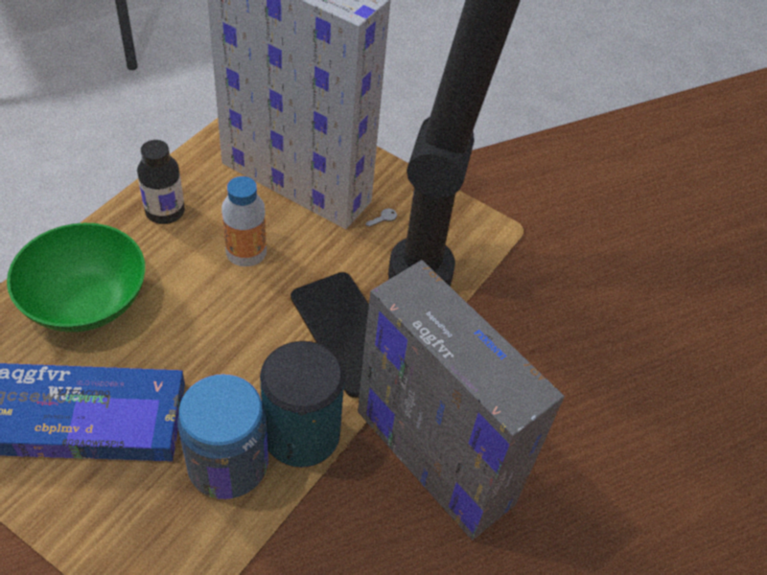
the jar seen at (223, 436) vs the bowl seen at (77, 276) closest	jar
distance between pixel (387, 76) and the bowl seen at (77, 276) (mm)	1602
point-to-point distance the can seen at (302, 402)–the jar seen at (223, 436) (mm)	71
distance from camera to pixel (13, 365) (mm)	859
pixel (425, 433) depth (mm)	782
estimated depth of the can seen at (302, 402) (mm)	762
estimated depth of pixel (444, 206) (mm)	879
